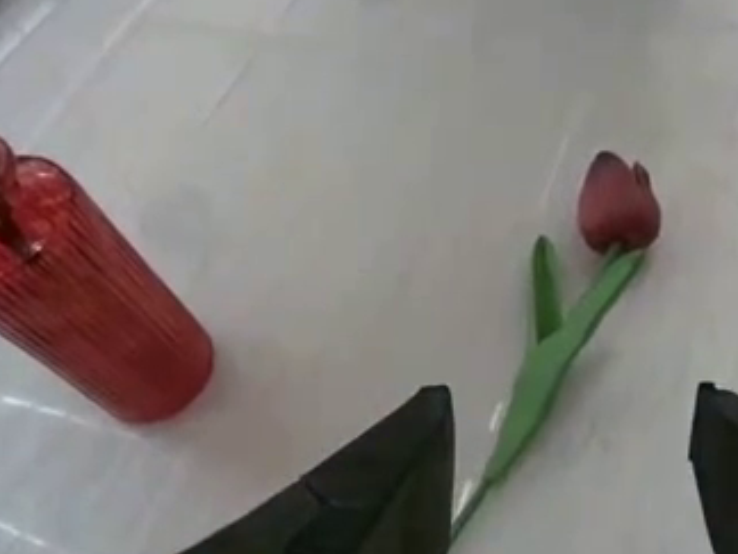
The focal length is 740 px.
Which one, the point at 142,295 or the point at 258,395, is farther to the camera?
the point at 258,395

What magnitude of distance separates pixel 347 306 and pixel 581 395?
11.7 cm

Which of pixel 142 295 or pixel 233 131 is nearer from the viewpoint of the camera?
pixel 142 295

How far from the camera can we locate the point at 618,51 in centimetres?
41.0

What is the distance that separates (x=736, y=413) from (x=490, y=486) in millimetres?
220

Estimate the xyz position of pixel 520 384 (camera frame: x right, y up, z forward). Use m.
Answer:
(0.066, -0.046, 0.312)

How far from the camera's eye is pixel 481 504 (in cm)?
29.2

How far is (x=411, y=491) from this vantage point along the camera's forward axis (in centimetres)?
7.8

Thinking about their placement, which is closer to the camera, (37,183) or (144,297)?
(37,183)

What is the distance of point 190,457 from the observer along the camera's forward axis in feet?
1.085

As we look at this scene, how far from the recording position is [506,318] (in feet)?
1.096

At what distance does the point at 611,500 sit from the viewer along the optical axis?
0.282 m

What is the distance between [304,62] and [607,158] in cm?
20.1

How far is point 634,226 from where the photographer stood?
314 millimetres

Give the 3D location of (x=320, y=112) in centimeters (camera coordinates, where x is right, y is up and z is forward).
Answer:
(-2.5, 9.1, 42.5)

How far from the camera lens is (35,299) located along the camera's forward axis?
0.869 ft

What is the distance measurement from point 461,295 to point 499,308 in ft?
0.065
